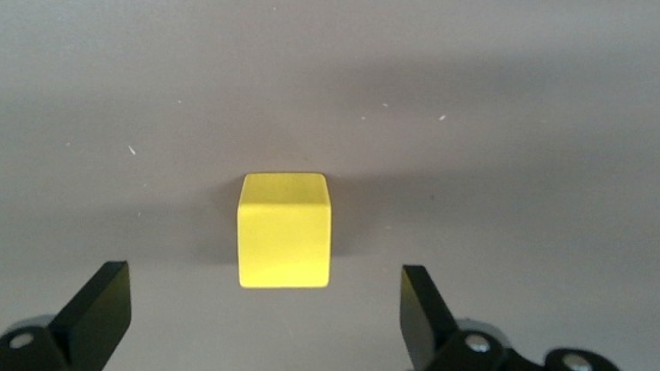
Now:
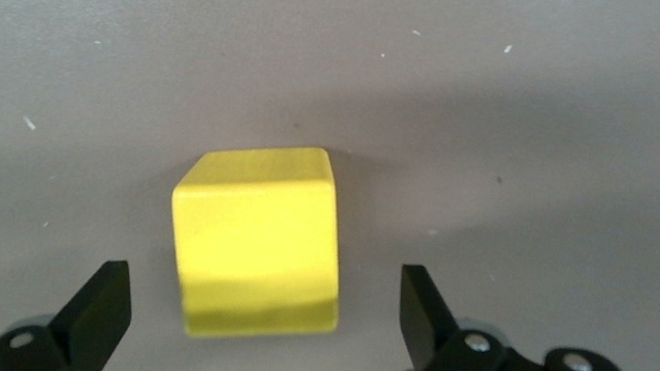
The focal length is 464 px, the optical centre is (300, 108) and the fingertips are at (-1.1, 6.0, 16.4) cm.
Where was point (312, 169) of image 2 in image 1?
[316, 195]
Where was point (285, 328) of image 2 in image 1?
[299, 285]
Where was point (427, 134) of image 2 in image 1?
[389, 167]
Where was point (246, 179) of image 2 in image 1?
[279, 200]
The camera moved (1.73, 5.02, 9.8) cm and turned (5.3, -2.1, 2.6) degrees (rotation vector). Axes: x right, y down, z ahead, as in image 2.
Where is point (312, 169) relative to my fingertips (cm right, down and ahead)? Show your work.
Match in image 1: (316, 195)
Lens distortion: small
Corrected for the turn = (316, 195) rotated by (-5.3, 2.1, -2.6) degrees = (339, 239)
Parallax in y = 239 − 169 = 70 px
Pixels from centre = 239 − 108 = 131 px
Depth = (focal length × move down − pixels from centre × move ahead) ÷ parallax = (464 × 5.02 − 131 × 9.8) ÷ 70 = (2329.28 − 1283.8) ÷ 70 = 1045.48 ÷ 70 = 14.9 cm
Right of the camera = (x − centre x) × depth ÷ focal length = (312 − 300) × 14.9 ÷ 464 = 0.4 cm
Down from the camera = (y − centre y) × depth ÷ focal length = (169 − 108) × 14.9 ÷ 464 = 2.0 cm
From the fingertips = (right, down, depth) − fingertips = (0.4, 2.0, 14.9) − (-1.1, 6.0, 16.4) = (1.5, -4.0, -1.5) cm
Between the fingers? no
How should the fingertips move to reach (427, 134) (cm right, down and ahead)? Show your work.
Match in image 1: (389, 167)
Lens distortion: small
Corrected for the turn = (389, 167) rotated by (-5.3, 2.1, -2.6) degrees = (412, 207)
Parallax in y = 207 − 134 = 73 px
Pixels from centre = 207 − 108 = 99 px
Depth = (focal length × move down − pixels from centre × move ahead) ÷ parallax = (464 × 5.02 − 99 × 9.8) ÷ 73 = (2329.28 − 970.2) ÷ 73 = 1359.08 ÷ 73 = 18.6 cm
Right of the camera = (x − centre x) × depth ÷ focal length = (427 − 300) × 18.6 ÷ 464 = 5.1 cm
Down from the camera = (y − centre y) × depth ÷ focal length = (134 − 108) × 18.6 ÷ 464 = 1.0 cm
From the fingertips = (right, down, depth) − fingertips = (5.1, 1.0, 18.6) − (-1.1, 6.0, 16.4) = (6.2, -5.0, 2.2) cm
Between the fingers? no
